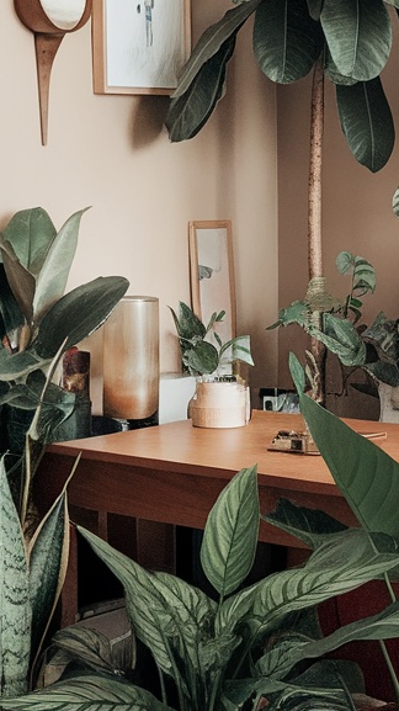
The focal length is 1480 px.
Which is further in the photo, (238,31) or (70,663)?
(238,31)

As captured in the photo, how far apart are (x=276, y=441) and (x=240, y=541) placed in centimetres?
75

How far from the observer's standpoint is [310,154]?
4181mm

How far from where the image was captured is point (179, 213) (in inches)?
173

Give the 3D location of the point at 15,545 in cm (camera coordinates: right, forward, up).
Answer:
(-30, 244, -31)

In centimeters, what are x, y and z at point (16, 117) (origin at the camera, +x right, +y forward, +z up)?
(-48, 385, 62)

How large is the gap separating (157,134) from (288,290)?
0.78m

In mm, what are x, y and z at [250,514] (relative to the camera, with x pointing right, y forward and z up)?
(84, 2411, -258)

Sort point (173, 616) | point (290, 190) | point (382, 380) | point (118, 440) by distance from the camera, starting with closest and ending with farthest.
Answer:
1. point (173, 616)
2. point (118, 440)
3. point (382, 380)
4. point (290, 190)

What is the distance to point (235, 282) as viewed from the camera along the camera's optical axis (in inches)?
182

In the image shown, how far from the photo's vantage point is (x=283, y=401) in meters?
4.16

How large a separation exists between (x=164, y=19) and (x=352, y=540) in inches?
90.8

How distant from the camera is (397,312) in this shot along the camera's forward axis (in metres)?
4.46

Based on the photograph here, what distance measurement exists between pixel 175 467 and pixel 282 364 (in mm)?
1815

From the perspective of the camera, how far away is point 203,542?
2386 millimetres

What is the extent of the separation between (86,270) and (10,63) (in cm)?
61

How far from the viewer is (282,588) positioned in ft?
7.50

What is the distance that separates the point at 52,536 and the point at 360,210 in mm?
2185

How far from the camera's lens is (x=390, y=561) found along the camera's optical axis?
2.20m

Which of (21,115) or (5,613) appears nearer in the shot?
(5,613)

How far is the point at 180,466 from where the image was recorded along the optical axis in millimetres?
2978

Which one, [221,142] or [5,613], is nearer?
[5,613]

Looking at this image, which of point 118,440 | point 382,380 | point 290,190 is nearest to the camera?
point 118,440
